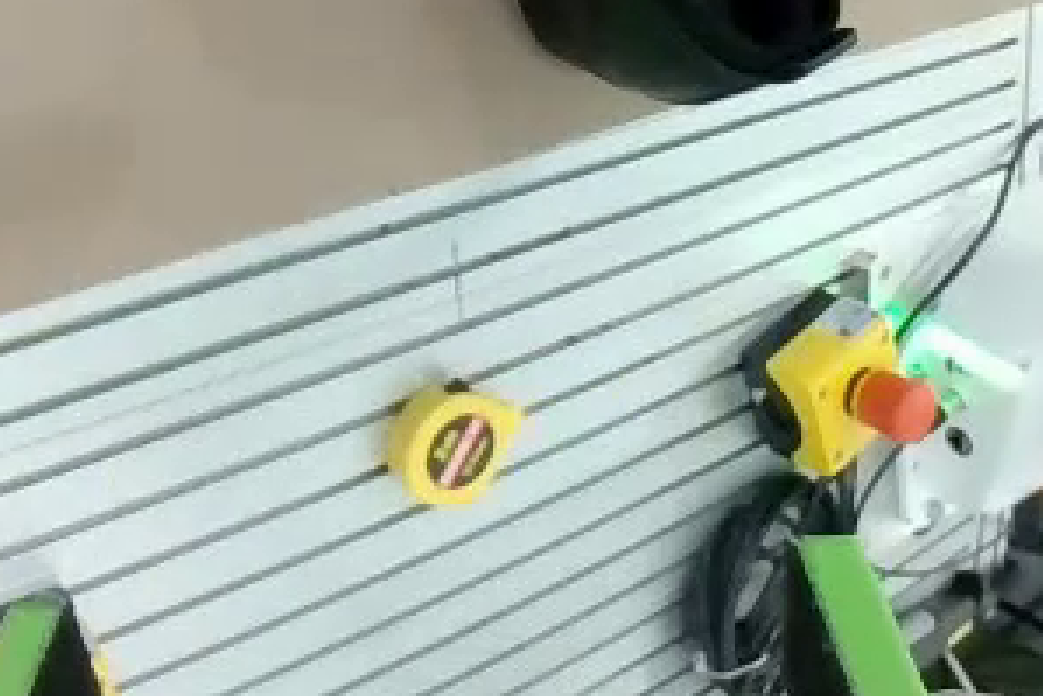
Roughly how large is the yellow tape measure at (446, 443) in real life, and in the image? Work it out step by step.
Physical size: about 6.0 cm
Opposite edges: (420, 502), (471, 391)
Size in pixels = sqrt((471 - 420)^2 + (502 - 391)^2) = 122 px
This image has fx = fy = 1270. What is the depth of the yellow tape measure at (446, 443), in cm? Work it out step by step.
Depth = focal length * physical size / size in pixels = 1270 * 6.0 / 122 = 62.5 cm
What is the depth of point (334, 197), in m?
0.399
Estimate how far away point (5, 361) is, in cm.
49.3
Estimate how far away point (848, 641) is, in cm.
11.8
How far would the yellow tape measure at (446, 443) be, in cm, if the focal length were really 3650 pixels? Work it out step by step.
Depth = focal length * physical size / size in pixels = 3650 * 6.0 / 122 = 179.5 cm
